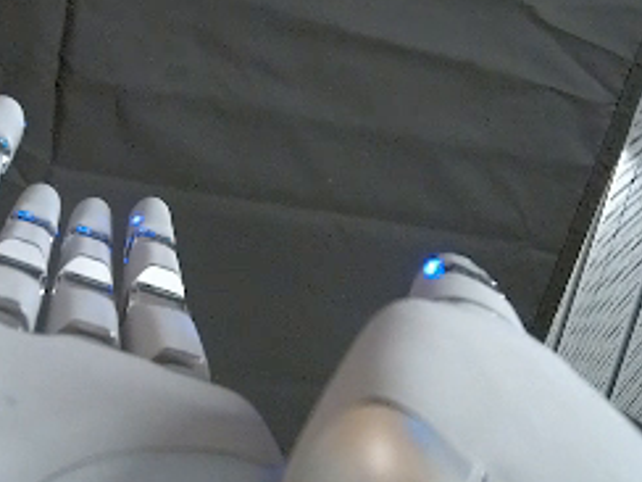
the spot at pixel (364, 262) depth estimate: 812 millimetres.
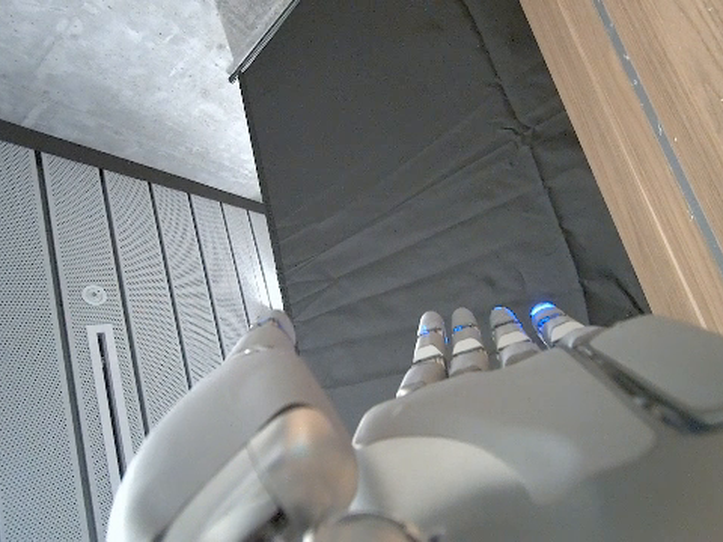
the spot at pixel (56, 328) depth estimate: 1172 millimetres.
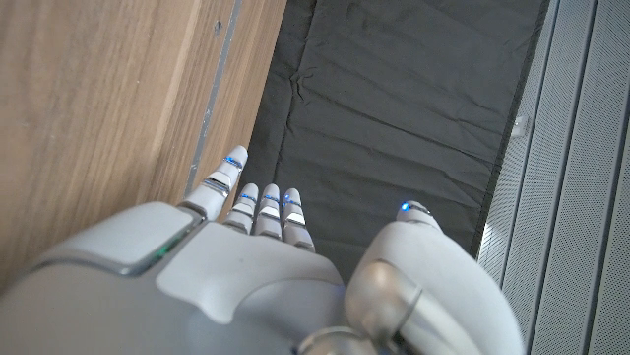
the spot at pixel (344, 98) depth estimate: 675 millimetres.
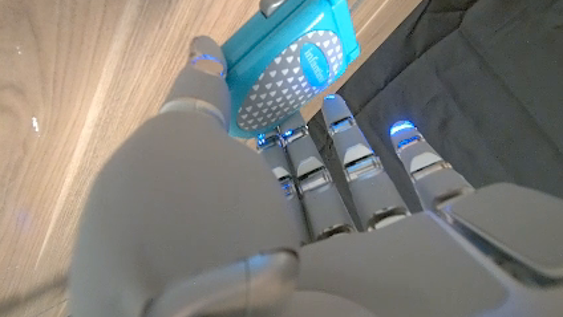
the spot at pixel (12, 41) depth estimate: 186 millimetres.
